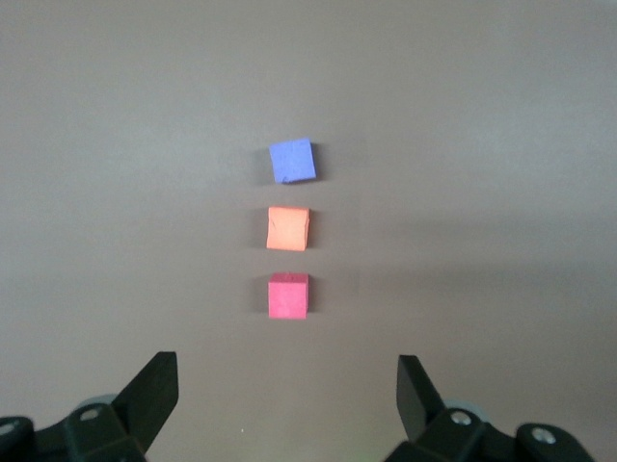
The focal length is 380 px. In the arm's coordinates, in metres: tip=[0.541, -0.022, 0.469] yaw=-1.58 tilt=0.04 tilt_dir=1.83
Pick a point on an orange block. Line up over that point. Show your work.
Orange block: pixel (287, 221)
Spot straight below the gripper: (317, 244)
Error right in the image ≈ -0.043 m
Error up in the image ≈ 0.042 m
Image right, in the arm's axes = (cos(yaw), sin(yaw)) = (cos(-1.58), sin(-1.58)) = (-0.009, -1.000)
Image up, in the arm's axes = (-sin(yaw), cos(yaw)) = (1.000, -0.009)
Move = error right * image right + error up * image up = -0.043 * (-0.009, -1.000) + 0.042 * (1.000, -0.009) = (0.042, 0.043) m
Target = tip + move = (0.541, -0.022) + (0.042, 0.043) = (0.583, 0.021) m
Length of the move = sqrt(0.042^2 + 0.043^2) = 0.060 m
Lined up before the move (within 0.02 m)? 0.060 >= 0.02, so no
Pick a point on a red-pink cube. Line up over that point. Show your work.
Red-pink cube: pixel (287, 288)
Spot straight below the gripper: (317, 244)
Error right in the image ≈ -0.046 m
Error up in the image ≈ -0.063 m
Image right, in the arm's axes = (cos(yaw), sin(yaw)) = (cos(-1.58), sin(-1.58)) = (-0.009, -1.000)
Image up, in the arm's axes = (-sin(yaw), cos(yaw)) = (1.000, -0.009)
Move = error right * image right + error up * image up = -0.046 * (-0.009, -1.000) + (-0.063) * (1.000, -0.009) = (-0.063, 0.047) m
Target = tip + move = (0.541, -0.022) + (-0.063, 0.047) = (0.478, 0.025) m
Length of the move = sqrt((-0.063)^2 + 0.047^2) = 0.079 m
Lined up before the move (within 0.02 m)? 0.079 >= 0.02, so no
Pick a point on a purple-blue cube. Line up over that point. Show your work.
Purple-blue cube: pixel (292, 156)
Spot straight below the gripper: (317, 244)
Error right in the image ≈ -0.033 m
Error up in the image ≈ 0.141 m
Image right, in the arm's axes = (cos(yaw), sin(yaw)) = (cos(-1.58), sin(-1.58)) = (-0.009, -1.000)
Image up, in the arm's axes = (-sin(yaw), cos(yaw)) = (1.000, -0.009)
Move = error right * image right + error up * image up = -0.033 * (-0.009, -1.000) + 0.141 * (1.000, -0.009) = (0.141, 0.032) m
Target = tip + move = (0.541, -0.022) + (0.141, 0.032) = (0.682, 0.010) m
Length of the move = sqrt(0.141^2 + 0.032^2) = 0.145 m
Lined up before the move (within 0.02 m)? 0.145 >= 0.02, so no
